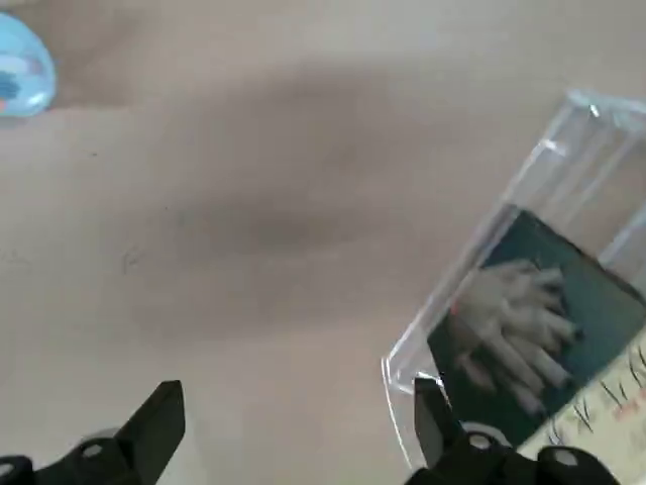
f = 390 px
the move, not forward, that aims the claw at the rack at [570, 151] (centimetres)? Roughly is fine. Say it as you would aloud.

twenty-one centimetres right, then eleven centimetres up

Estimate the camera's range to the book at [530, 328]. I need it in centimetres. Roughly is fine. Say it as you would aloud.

twenty-nine centimetres

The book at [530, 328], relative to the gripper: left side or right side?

right

